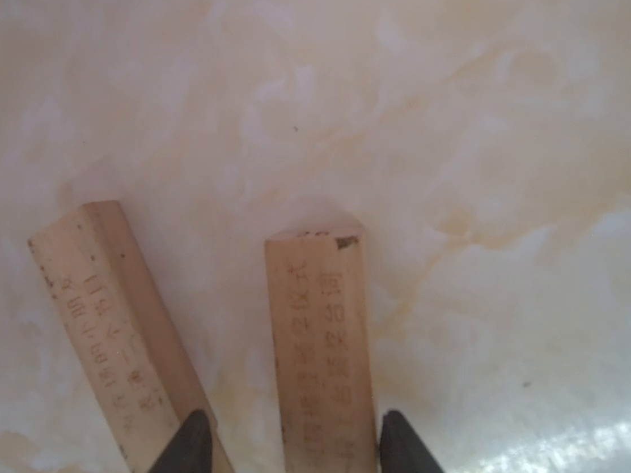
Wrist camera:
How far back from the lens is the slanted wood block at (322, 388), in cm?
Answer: approx. 9.1 centimetres
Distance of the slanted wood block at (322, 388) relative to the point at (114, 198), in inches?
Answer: approx. 3.2 inches
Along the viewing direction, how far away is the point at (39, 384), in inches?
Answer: approx. 5.2 inches
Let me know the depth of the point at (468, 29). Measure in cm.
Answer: approx. 8.9 centimetres
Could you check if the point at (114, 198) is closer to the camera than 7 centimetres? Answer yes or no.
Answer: no
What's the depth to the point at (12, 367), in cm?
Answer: approx. 13.5 centimetres
